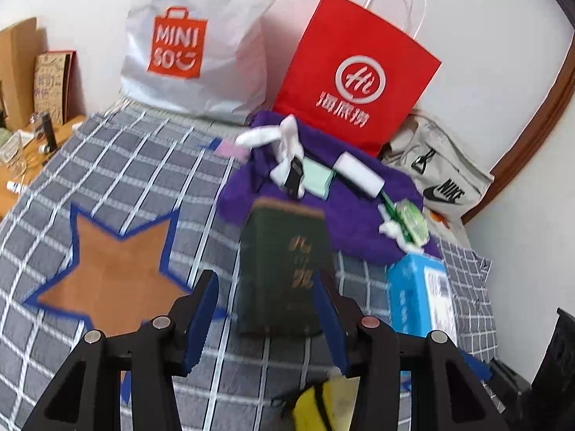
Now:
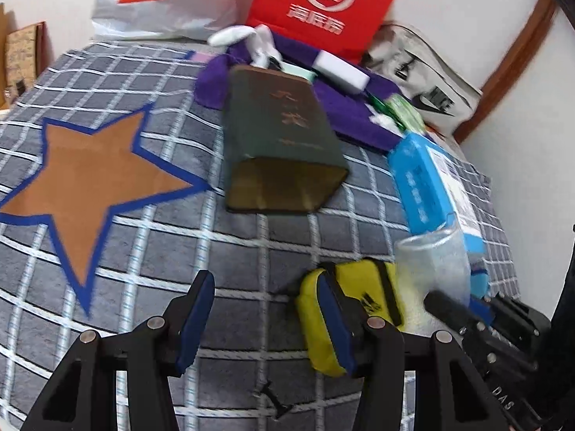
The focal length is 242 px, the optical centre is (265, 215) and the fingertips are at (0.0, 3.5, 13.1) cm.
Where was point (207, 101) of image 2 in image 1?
[228, 216]
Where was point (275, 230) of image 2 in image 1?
[275, 352]
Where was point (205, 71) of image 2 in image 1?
[228, 186]
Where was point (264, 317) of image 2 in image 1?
[258, 416]
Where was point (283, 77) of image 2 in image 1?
[300, 216]
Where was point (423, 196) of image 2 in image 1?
[409, 316]
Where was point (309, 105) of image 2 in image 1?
[320, 247]
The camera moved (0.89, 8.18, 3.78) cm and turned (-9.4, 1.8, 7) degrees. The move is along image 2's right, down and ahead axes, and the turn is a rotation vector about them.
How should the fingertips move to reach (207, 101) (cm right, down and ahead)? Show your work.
In image 1: (228, 216)
Lens distortion: too large to triangulate
Depth by eye ≈ 22.5 cm
Right of the camera ≈ -6.0 cm
Down from the camera ≈ -11.8 cm
Offset = (right, down, depth) - fingertips = (-6.0, -11.8, 22.5) - (0.0, 3.5, 13.1) = (-6.0, -15.3, 9.4) cm
Would closing now pinch that exact spot? no
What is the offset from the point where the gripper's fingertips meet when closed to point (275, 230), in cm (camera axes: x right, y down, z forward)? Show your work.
In image 1: (275, 352)
Lens distortion: too large to triangulate
Depth by eye ≈ 18.2 cm
Right of the camera = (x - centre x) × depth / focal length = (275 - 265) × 18.2 / 242 = 0.8 cm
Down from the camera = (y - centre y) × depth / focal length = (230 - 215) × 18.2 / 242 = 1.1 cm
Offset = (right, down, depth) - fingertips = (0.8, 1.1, 18.2) - (0.0, 3.5, 13.1) = (0.8, -2.4, 5.1) cm
Would closing now pinch that exact spot? no
